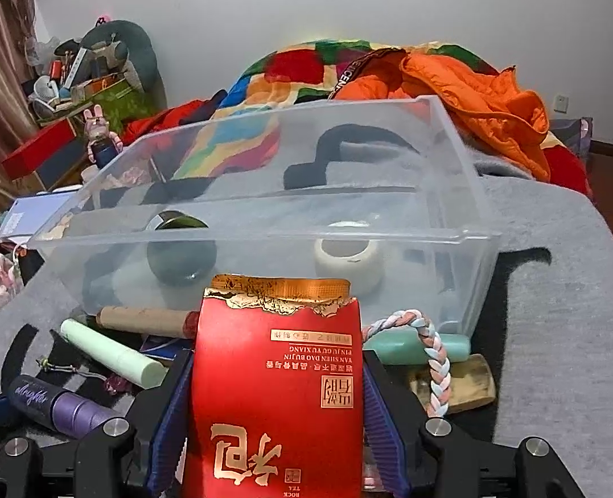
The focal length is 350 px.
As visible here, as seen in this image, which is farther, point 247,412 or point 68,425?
point 68,425

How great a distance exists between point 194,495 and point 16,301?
12.10 inches

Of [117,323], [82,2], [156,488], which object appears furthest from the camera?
[82,2]

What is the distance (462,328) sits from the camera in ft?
0.475

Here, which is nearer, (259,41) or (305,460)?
(305,460)

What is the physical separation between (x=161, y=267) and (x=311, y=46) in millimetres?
895

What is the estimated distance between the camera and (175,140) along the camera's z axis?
0.938ft

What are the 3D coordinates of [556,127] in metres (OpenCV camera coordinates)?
(1.193, -0.589, 1.278)

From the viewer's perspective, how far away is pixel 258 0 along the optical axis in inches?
55.13

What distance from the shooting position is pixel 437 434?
0.072 metres

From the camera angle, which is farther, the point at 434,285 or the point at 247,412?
the point at 434,285

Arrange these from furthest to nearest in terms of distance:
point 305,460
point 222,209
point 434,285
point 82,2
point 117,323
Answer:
1. point 82,2
2. point 222,209
3. point 117,323
4. point 434,285
5. point 305,460

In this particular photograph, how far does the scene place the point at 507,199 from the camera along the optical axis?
0.782ft

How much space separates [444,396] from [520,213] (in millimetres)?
167

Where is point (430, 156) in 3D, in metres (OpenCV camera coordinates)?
(0.096, -0.072, 0.253)

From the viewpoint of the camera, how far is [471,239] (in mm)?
113

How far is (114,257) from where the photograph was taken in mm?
165

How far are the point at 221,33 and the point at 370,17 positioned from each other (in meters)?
0.750

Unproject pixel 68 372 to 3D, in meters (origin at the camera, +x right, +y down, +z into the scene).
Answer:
(-0.151, 0.078, 0.177)

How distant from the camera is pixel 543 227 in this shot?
0.209 m

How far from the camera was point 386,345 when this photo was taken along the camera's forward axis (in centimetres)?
14.4

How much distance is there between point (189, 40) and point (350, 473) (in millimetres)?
1993

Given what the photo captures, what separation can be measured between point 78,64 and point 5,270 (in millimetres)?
1404
